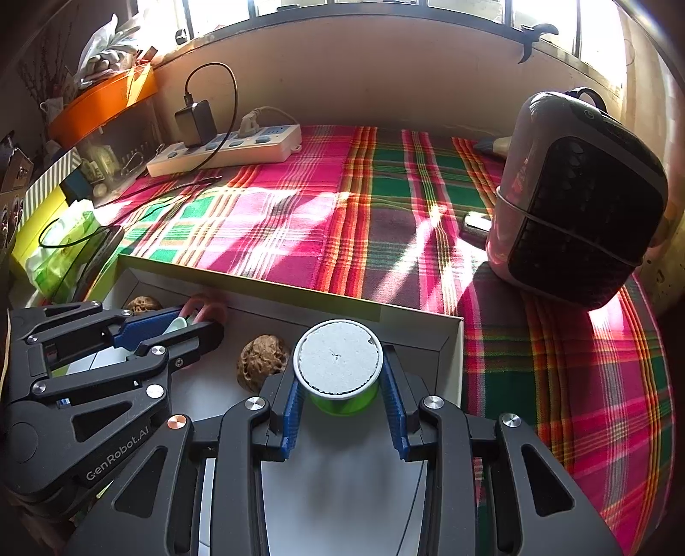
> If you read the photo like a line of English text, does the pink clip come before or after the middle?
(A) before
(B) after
(A)
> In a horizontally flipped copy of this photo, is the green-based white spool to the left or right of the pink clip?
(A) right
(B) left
(B)
